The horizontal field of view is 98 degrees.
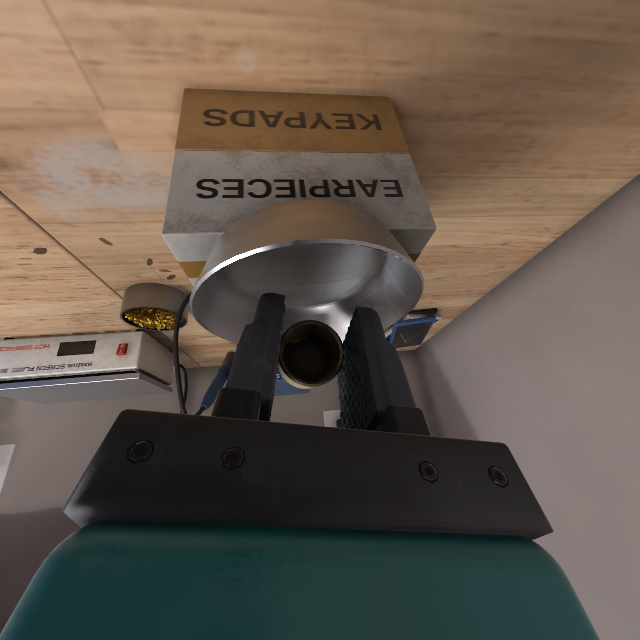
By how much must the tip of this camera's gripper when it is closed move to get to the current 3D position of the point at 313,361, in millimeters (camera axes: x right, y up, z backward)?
(0, -16, -15)

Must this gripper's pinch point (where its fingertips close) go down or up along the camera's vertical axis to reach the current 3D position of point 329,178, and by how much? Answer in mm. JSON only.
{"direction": "up", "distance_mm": 71}

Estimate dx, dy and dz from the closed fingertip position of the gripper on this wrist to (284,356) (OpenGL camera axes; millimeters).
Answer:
(-15, -13, -13)

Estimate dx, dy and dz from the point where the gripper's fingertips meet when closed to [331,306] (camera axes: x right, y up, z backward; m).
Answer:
(0.010, 0.014, -0.040)

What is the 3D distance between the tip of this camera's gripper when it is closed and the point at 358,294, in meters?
0.045

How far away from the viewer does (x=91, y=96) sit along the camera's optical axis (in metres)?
0.147

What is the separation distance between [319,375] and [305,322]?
0.032 metres

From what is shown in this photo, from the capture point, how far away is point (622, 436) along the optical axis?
26.4 centimetres

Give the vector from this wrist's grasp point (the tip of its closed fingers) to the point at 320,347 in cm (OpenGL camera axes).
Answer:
(0.3, -0.9, -1.8)

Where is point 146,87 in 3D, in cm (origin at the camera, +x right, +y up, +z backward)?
(-9.1, 12.2, -14.6)

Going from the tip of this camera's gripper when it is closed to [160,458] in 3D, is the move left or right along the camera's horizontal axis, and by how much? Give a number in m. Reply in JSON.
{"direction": "left", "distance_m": 0.028}

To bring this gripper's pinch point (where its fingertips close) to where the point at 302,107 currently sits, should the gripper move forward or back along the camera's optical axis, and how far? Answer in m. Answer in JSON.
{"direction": "forward", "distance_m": 0.018}

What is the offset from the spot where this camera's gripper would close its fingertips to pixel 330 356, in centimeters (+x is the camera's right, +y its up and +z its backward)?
(0.9, -1.4, -1.6)

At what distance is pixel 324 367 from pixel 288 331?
32 millimetres

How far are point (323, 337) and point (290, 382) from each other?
2.8 centimetres

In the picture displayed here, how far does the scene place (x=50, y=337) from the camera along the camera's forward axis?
38.5 cm

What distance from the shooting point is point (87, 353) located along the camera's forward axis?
0.381m

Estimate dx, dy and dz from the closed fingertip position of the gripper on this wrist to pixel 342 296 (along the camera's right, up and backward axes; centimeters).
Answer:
(1.7, 2.0, -3.5)

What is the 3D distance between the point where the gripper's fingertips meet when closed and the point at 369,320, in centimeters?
3.0

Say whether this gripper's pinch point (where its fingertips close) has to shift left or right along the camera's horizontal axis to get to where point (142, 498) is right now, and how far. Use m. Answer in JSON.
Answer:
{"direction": "left", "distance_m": 0.028}
